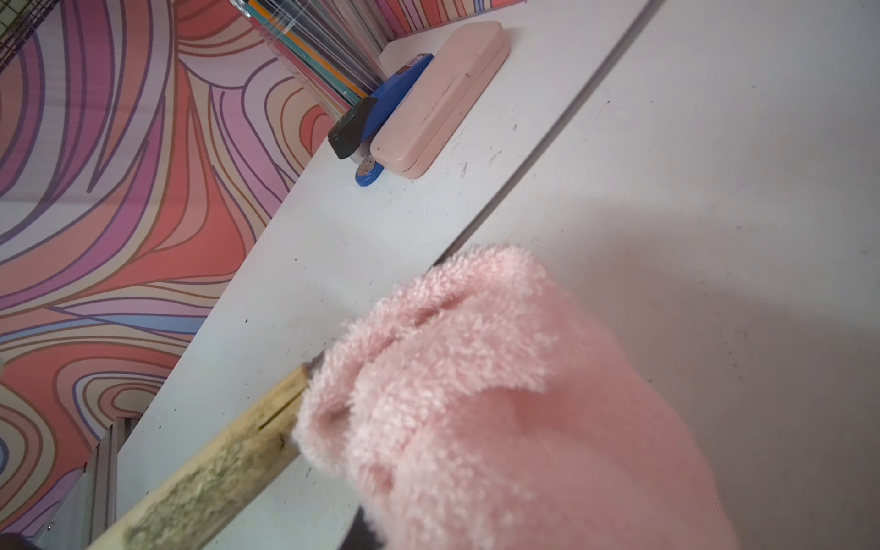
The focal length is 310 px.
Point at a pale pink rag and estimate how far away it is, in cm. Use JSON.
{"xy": [469, 386], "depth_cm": 5.9}
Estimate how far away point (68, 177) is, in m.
0.373
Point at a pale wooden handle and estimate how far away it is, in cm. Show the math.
Location: (184, 512)
Edges: (195, 455), (241, 509)
Size in the image = √((241 - 195)² + (509 - 455)²) = 71 px
Real size ≈ 2.1 cm
Distance from the camera = focal length × real size / size in the image = 310 × 2.1 / 71 = 9.2 cm
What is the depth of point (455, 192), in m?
0.273
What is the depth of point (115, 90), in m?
0.376
